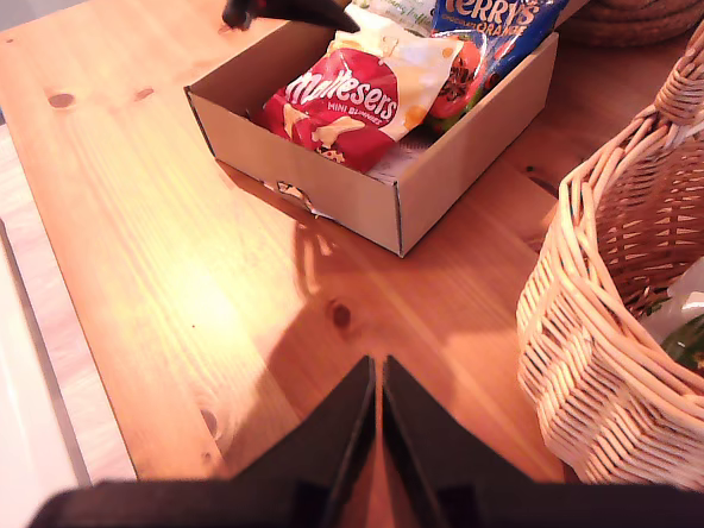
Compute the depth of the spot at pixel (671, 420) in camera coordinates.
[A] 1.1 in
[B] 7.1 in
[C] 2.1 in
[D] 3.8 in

B

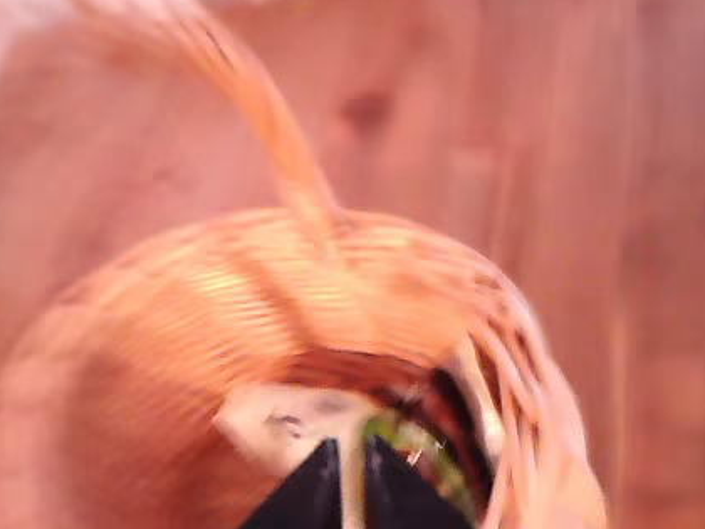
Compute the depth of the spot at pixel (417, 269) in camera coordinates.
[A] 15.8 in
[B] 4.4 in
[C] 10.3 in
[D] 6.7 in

C

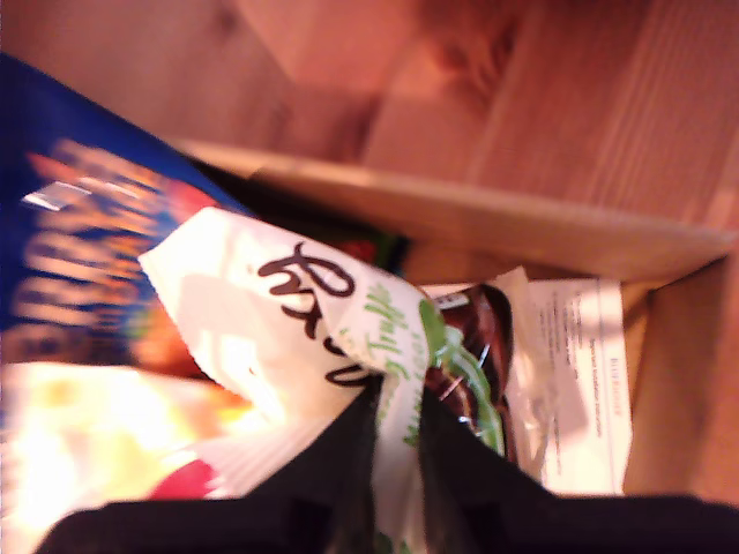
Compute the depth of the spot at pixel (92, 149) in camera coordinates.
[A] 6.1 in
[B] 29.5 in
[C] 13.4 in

A

